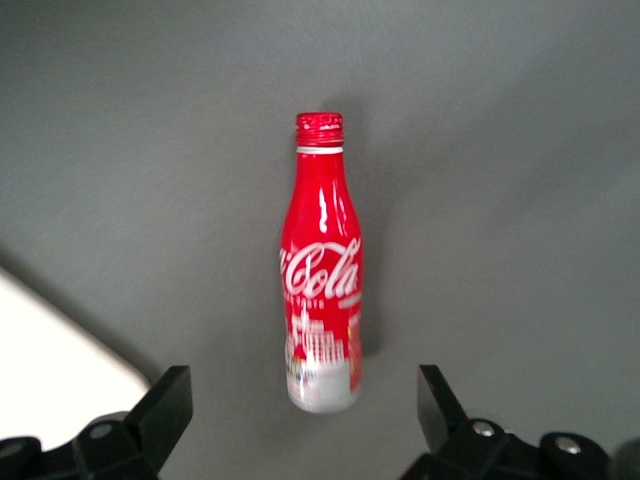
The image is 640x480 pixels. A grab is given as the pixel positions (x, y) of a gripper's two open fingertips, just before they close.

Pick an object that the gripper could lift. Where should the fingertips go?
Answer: [[265, 268], [376, 264]]

